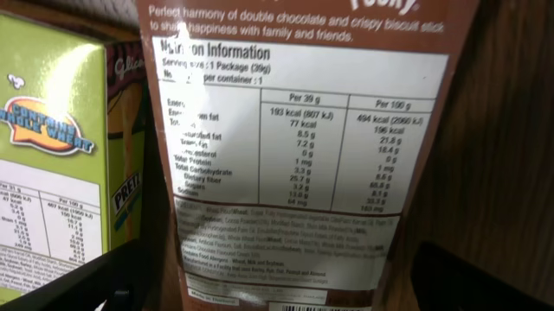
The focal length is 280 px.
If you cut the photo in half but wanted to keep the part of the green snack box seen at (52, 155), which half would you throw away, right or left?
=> Right
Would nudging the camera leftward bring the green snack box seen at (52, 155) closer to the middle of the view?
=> Yes
